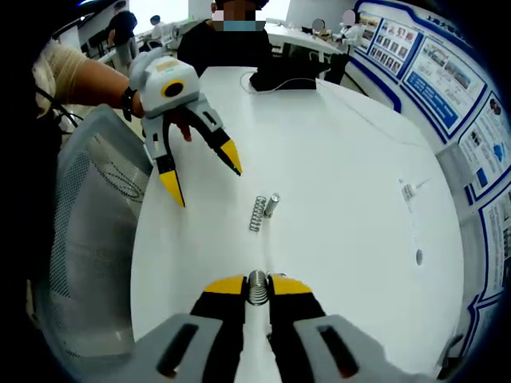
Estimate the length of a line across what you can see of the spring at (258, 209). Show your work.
Physical size ≈ 5.5 cm
Endpoints: (253, 230), (262, 196)
Size in the image = √((262 − 253)² + (230 − 196)²) = 35 px
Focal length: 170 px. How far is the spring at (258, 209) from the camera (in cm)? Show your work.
Distance = focal length × physical size ÷ size in the image = 170 × 5.5 ÷ 35 = 26.7 cm
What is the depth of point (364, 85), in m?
2.161
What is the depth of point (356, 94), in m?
0.539
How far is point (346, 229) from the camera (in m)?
0.261
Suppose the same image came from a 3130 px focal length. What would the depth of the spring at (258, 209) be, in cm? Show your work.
Distance = focal length × physical size ÷ size in the image = 3130 × 5.5 ÷ 35 = 491.9 cm
